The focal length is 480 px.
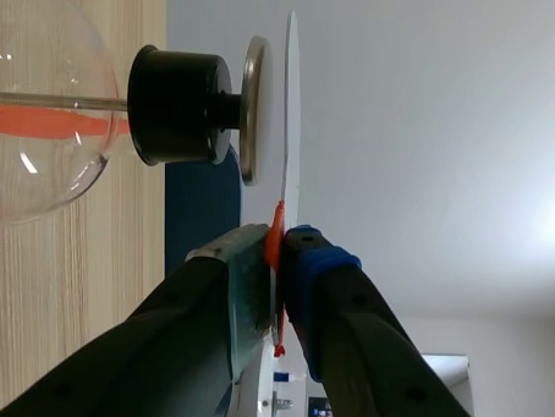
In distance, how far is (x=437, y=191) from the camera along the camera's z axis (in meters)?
1.61

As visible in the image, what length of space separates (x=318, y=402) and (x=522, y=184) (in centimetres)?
171.2

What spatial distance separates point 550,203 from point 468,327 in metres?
1.15

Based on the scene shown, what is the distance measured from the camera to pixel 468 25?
106.6 cm

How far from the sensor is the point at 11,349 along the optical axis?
0.28 metres

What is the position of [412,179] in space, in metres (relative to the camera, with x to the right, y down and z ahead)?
(0.453, -0.098, 1.576)

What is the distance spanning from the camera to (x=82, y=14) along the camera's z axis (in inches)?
14.21

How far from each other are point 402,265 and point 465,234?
358mm

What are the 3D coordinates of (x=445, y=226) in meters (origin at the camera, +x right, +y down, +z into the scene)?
(0.651, 0.071, 1.799)

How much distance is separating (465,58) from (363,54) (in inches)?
9.80

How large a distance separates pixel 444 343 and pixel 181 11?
213.2cm

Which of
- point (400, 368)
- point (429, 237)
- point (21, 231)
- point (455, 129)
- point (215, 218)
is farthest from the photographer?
point (429, 237)

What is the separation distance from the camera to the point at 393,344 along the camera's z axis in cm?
7.4

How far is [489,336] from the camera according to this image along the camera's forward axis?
8.183ft

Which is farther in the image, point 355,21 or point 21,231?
point 355,21

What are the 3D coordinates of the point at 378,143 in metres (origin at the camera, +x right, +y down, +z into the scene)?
(0.309, -0.197, 1.451)

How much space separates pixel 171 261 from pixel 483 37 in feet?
2.99

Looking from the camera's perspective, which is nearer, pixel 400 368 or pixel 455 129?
pixel 400 368

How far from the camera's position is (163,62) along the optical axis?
15.3cm

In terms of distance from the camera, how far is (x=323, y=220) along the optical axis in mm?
1852

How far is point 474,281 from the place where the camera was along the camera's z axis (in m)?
2.17

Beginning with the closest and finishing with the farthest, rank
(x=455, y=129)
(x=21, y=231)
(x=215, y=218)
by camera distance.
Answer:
(x=21, y=231) < (x=215, y=218) < (x=455, y=129)

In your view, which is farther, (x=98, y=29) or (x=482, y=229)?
(x=482, y=229)
